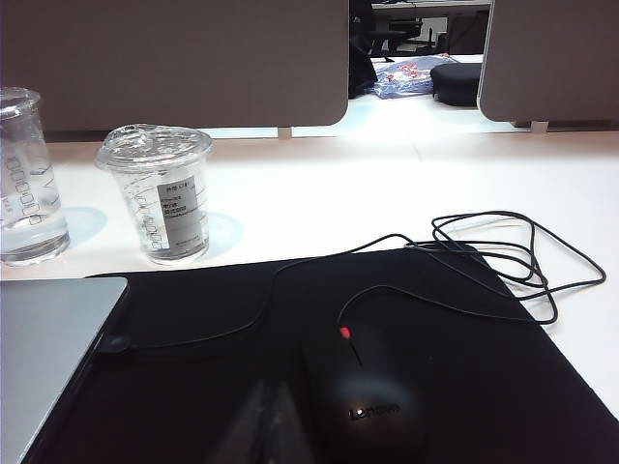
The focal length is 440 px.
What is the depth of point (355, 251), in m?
0.418
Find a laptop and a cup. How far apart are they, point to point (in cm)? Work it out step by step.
Laptop: at (54, 321), depth ≈ 30.7 cm
Cup: at (35, 234), depth ≈ 40.3 cm
Difference in the image plane ≈ 9.5 cm
Depth difference = 40.3 - 30.7 = 9.6 cm
Straight-line distance = √(difference in the image plane² + depth difference²) = √(9.5² + 9.6²) = 13.5 cm
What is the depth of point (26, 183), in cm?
38.1
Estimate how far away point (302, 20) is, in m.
0.620
